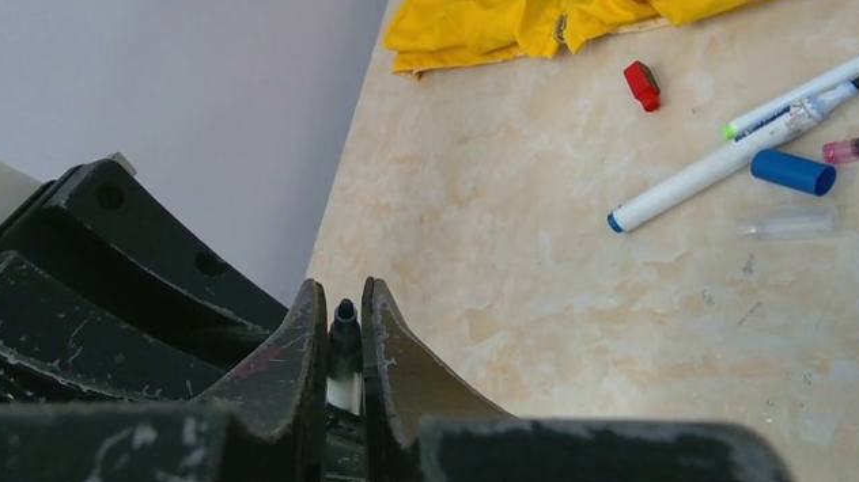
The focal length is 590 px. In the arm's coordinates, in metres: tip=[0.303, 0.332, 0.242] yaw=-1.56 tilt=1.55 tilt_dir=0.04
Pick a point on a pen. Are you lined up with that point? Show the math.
Pen: at (813, 107)
Going straight down, the gripper lands at: (794, 441)
Error right in the image: about 0.075 m
Error up in the image: about 0.128 m
Image right, in the arm's axes = (cos(yaw), sin(yaw)) = (cos(-1.56), sin(-1.56)) = (0.011, -1.000)
Image up, in the arm's axes = (-sin(yaw), cos(yaw)) = (1.000, 0.011)
Move = error right * image right + error up * image up = 0.075 * (0.011, -1.000) + 0.128 * (1.000, 0.011) = (0.129, -0.074) m
Goal = tip + move = (0.303, 0.332) + (0.129, -0.074) = (0.432, 0.258) m
Distance to move = sqrt(0.129^2 + (-0.074)^2) = 0.149 m
Lined up (within 0.02 m)? 0.149 >= 0.02, so no
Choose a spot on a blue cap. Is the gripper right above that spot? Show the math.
Blue cap: at (780, 169)
Going straight down, the gripper lands at: (794, 441)
Error right in the image: about 0.051 m (measured in the arm's xy plane; from this camera angle, the point appears left of the landing spot)
Error up in the image: about 0.108 m
Image right, in the arm's axes = (cos(yaw), sin(yaw)) = (cos(-1.56), sin(-1.56)) = (0.011, -1.000)
Image up, in the arm's axes = (-sin(yaw), cos(yaw)) = (1.000, 0.011)
Move = error right * image right + error up * image up = 0.051 * (0.011, -1.000) + 0.108 * (1.000, 0.011) = (0.109, -0.050) m
Goal = tip + move = (0.303, 0.332) + (0.109, -0.050) = (0.412, 0.282) m
Distance to move = sqrt(0.109^2 + (-0.050)^2) = 0.120 m
Lined up (within 0.02 m)? 0.120 >= 0.02, so no
